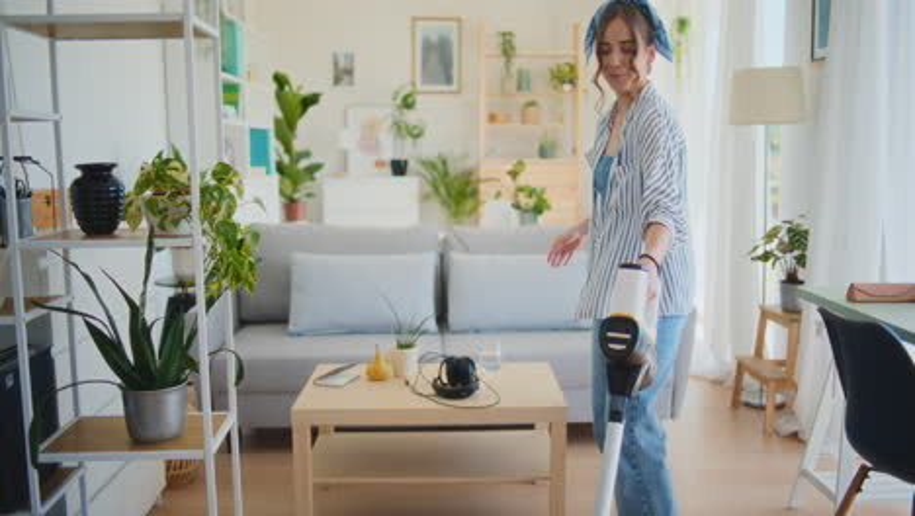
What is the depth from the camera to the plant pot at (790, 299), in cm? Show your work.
Edge pixels: (790, 283), (790, 312)
True span across the view: about 12.0 cm
Span in pixels = 312 - 283 = 29 px
Focal length: about 800 px
Depth = focal length * true span / span in pixels = 800 * 12.0 / 29 = 331.0 cm
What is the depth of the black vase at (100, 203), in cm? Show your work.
Edge pixels: (97, 162), (97, 236)
True span across the view: about 15.9 cm
Span in pixels = 236 - 162 = 74 px
Depth = focal length * true span / span in pixels = 800 * 15.9 / 74 = 171.9 cm
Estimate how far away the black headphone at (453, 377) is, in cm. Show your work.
Edge pixels: (431, 383), (480, 383)
True span across the view: about 14.1 cm
Span in pixels = 480 - 431 = 49 px
Depth = focal length * true span / span in pixels = 800 * 14.1 / 49 = 230.2 cm
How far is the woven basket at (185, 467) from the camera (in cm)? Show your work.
Edge pixels: (189, 384), (189, 484)
True span across the view: about 33.8 cm
Span in pixels = 484 - 384 = 100 px
Depth = focal length * true span / span in pixels = 800 * 33.8 / 100 = 270.4 cm
